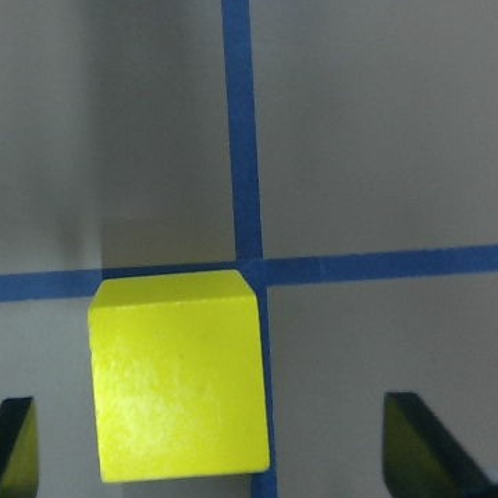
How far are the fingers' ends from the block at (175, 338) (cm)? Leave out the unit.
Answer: 3.0
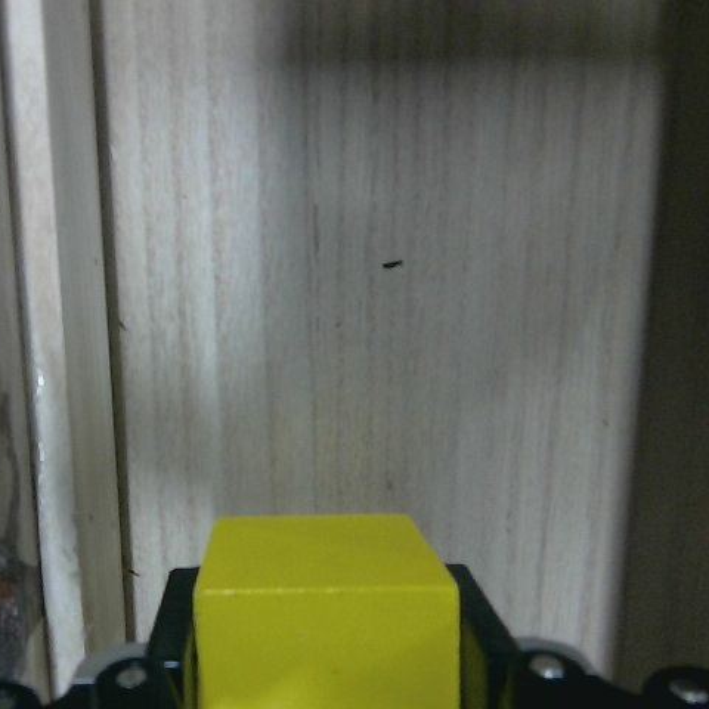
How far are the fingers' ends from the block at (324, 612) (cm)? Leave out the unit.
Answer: 3.7
